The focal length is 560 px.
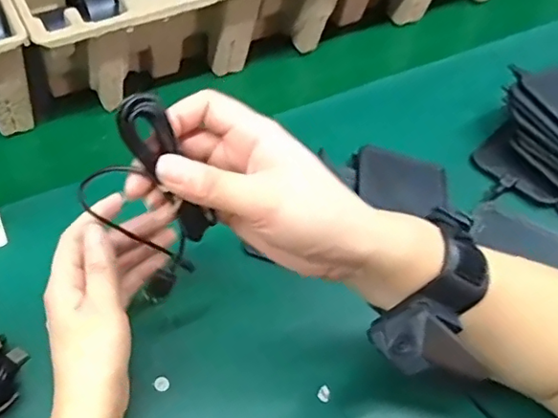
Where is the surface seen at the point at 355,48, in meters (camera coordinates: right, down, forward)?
(0.077, -0.175, 0.663)

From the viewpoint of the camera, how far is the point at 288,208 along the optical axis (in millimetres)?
283

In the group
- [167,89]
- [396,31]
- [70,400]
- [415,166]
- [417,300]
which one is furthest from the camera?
[396,31]

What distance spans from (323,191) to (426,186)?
0.25m

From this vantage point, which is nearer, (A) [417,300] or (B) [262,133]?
(B) [262,133]

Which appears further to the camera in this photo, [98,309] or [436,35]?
[436,35]

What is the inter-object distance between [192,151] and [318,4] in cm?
32.4

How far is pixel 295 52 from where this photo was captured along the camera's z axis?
2.081 ft

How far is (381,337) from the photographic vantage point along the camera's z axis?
312 millimetres

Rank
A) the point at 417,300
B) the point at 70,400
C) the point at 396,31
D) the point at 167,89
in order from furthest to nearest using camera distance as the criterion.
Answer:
the point at 396,31 → the point at 167,89 → the point at 417,300 → the point at 70,400

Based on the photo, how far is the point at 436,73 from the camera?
65.3cm

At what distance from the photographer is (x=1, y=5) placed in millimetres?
460

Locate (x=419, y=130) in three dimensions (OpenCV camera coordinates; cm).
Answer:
(14.1, -8.0, 64.5)

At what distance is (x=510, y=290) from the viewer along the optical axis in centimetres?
36.8

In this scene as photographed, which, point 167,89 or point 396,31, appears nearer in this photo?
point 167,89

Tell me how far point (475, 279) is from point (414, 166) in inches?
8.65

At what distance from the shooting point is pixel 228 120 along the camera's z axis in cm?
30.1

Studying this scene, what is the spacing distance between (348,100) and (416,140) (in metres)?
0.08

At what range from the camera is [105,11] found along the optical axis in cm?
50.4

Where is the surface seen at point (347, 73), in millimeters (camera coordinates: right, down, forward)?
(68, -145, 649)

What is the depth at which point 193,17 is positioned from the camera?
0.55 meters

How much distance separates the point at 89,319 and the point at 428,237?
192 mm
